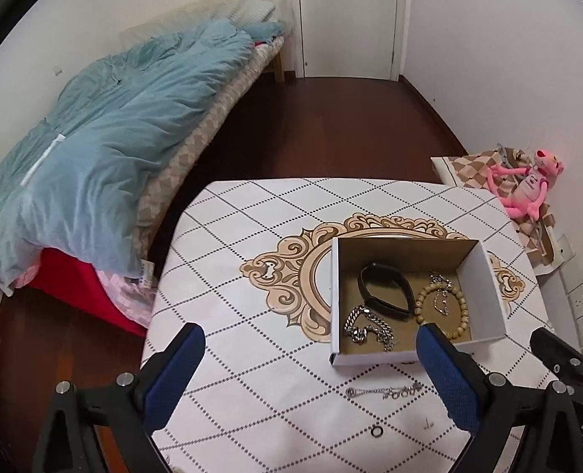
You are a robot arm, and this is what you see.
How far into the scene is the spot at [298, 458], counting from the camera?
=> 18 cm
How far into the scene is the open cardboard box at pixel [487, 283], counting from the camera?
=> 22 cm
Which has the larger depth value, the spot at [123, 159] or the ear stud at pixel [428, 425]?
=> the spot at [123, 159]
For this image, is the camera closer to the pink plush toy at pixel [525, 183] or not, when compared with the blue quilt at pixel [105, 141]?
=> nope
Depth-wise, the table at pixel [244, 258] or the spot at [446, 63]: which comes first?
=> the table at pixel [244, 258]
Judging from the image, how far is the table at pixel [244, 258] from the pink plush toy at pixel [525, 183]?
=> 85 cm
